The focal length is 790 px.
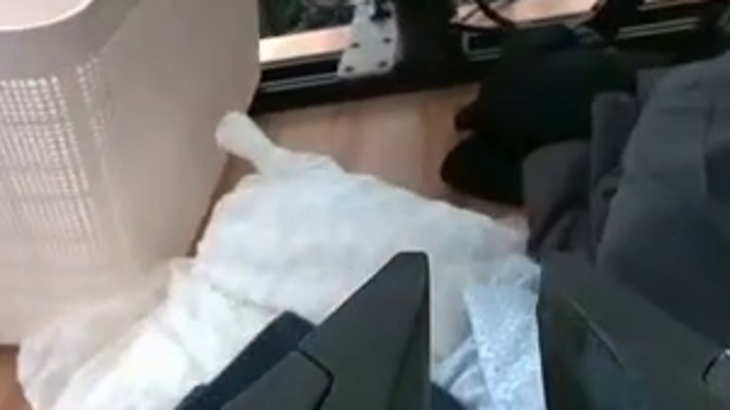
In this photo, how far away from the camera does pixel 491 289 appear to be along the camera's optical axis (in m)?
0.33

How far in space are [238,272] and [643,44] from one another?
426mm

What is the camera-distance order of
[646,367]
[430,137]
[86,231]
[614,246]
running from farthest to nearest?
[430,137], [86,231], [614,246], [646,367]

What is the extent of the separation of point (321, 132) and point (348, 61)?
3.28 inches

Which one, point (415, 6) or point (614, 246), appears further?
point (415, 6)

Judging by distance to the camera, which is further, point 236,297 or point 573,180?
point 573,180

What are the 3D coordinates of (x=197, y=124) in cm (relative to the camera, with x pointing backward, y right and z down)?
(-51.8, -10.8, -5.3)

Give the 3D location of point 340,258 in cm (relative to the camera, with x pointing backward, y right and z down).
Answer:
(-35.5, -1.0, 2.3)

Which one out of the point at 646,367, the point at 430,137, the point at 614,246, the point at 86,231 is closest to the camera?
the point at 646,367

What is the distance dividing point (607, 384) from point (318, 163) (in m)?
0.35

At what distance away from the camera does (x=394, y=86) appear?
0.67 meters

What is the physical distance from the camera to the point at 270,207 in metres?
0.39

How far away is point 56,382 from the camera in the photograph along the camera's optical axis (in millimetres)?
423

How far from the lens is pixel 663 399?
65mm

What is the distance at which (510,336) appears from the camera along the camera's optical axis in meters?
0.29

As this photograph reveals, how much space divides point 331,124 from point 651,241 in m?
0.38

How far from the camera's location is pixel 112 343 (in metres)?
0.41

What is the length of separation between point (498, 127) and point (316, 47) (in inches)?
10.11

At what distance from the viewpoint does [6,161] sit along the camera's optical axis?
0.37 meters

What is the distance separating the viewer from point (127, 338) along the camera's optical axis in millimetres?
399

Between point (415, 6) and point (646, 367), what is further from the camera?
point (415, 6)

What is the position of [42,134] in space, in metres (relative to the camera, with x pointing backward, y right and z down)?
(-0.361, -0.144, -0.032)

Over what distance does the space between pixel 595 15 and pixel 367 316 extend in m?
0.61
